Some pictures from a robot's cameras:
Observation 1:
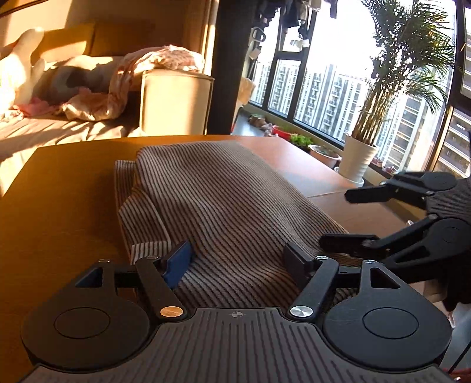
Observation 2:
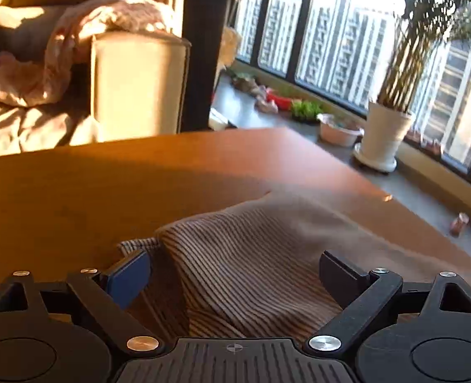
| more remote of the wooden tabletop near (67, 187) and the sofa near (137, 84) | the sofa |
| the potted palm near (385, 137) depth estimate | 175.6 cm |
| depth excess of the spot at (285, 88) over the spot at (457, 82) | 134.8 cm |
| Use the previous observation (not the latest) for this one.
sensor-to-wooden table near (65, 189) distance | 22.1 cm |
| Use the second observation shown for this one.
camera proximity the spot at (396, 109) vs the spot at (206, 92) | the spot at (206, 92) |
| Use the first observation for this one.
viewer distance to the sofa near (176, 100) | 66.3 cm |
